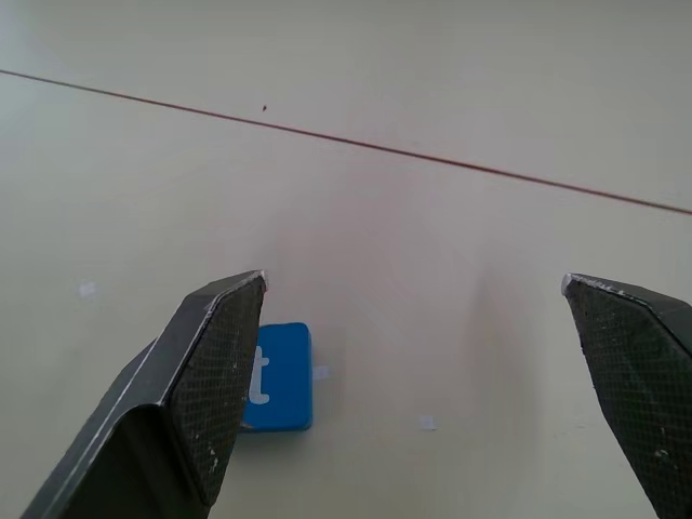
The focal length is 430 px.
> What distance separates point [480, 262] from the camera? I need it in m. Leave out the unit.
0.15
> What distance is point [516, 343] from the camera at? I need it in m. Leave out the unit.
0.13
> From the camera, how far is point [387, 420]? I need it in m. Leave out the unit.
0.12
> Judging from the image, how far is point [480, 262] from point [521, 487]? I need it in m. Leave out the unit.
0.07
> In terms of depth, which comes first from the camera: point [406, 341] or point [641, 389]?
point [641, 389]
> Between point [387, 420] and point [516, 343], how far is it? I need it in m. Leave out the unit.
0.05
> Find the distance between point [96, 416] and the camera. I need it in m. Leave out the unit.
0.05
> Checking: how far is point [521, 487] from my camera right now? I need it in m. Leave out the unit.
0.10
